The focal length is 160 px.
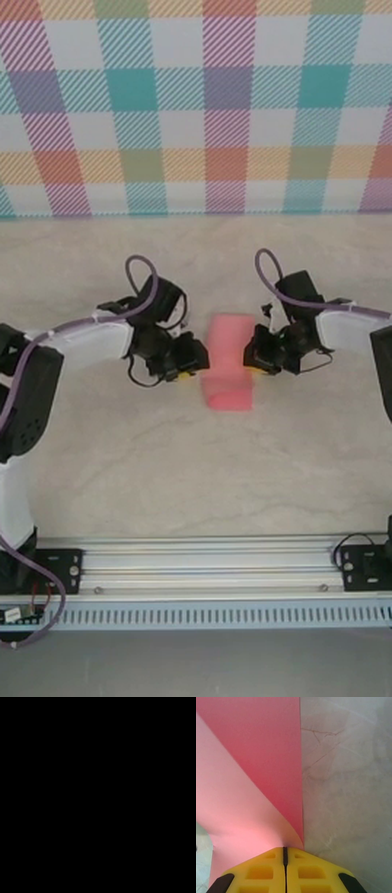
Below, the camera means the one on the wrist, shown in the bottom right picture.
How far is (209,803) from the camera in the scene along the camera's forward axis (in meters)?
0.126

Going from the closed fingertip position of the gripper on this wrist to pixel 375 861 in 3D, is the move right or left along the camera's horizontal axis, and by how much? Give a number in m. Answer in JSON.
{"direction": "right", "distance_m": 0.037}

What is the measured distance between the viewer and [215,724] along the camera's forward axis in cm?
9.1

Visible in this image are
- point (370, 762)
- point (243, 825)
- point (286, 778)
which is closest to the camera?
point (370, 762)

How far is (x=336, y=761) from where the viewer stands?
0.201 ft

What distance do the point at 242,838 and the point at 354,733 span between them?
9.8 cm

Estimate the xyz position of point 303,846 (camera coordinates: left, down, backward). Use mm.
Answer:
(-5, 27, -84)

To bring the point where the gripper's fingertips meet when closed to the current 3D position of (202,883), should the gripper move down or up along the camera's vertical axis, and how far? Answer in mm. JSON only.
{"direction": "down", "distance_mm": 85}

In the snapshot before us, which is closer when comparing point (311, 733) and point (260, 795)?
point (311, 733)

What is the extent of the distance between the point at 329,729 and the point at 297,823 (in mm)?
46

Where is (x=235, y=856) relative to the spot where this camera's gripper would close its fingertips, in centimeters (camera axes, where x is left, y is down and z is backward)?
(4.5, 1.7, -4.0)

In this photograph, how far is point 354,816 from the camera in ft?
0.212

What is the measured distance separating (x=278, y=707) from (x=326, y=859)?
7.3cm

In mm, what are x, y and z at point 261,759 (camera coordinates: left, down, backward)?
(16, -18, -80)

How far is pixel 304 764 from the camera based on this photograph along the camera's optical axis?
6.9cm

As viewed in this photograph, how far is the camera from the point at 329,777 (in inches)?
2.55

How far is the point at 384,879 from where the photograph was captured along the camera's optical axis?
0.066 meters

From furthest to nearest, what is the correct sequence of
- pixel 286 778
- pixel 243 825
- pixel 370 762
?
pixel 243 825
pixel 286 778
pixel 370 762

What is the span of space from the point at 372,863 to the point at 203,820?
138 millimetres

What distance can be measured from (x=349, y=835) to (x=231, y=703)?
0.085 m

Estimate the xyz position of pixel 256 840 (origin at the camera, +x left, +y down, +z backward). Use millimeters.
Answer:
(25, 31, -106)

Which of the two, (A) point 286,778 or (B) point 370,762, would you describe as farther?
(A) point 286,778

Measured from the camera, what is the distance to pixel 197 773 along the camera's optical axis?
0.122 metres

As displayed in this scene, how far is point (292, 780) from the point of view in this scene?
0.075 m

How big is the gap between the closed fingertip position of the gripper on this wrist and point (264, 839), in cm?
1.8

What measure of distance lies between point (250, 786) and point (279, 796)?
0.021 meters
